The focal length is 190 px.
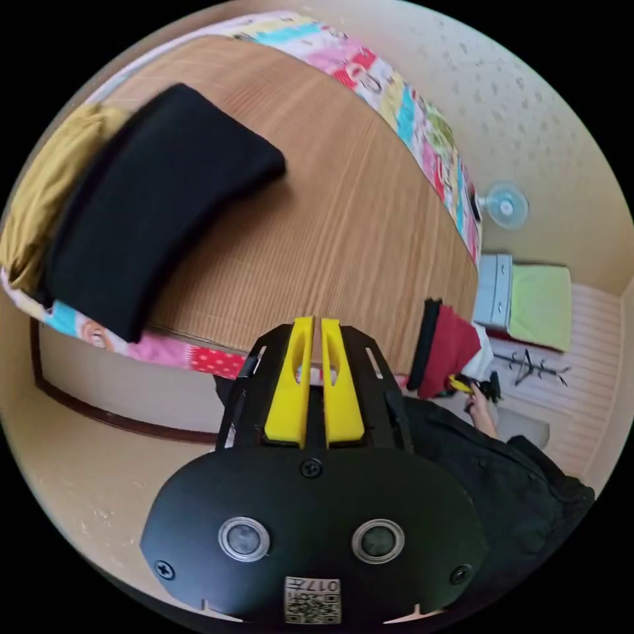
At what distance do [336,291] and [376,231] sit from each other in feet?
0.681

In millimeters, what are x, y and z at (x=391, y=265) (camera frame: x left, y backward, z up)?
(-205, -497, 167)

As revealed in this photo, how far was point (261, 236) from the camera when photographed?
0.968ft

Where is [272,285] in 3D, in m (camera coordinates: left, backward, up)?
(0.085, -0.322, 0.068)

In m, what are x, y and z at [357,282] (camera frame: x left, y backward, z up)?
(-0.089, -0.431, 0.098)

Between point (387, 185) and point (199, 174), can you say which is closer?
point (199, 174)

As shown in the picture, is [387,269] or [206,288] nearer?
[206,288]

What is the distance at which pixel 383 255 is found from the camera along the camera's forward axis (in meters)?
0.470

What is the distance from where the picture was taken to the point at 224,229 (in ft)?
0.848

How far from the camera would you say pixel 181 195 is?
168 millimetres

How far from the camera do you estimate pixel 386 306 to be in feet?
1.657

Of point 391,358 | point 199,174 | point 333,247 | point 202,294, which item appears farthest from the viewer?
point 391,358

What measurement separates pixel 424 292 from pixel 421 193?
405 millimetres

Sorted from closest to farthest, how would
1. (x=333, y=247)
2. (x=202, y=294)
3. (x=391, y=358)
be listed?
(x=202, y=294) < (x=333, y=247) < (x=391, y=358)

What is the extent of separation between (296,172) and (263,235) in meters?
0.158

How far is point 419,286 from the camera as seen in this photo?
1.966ft

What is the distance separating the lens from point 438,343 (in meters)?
0.632

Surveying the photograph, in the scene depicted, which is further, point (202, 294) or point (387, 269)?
point (387, 269)

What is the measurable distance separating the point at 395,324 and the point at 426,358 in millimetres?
241

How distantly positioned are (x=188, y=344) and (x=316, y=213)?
341 mm

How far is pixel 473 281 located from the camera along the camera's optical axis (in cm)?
105.3

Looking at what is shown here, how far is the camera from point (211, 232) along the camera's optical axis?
9.79 inches

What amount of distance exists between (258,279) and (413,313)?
52.1 centimetres
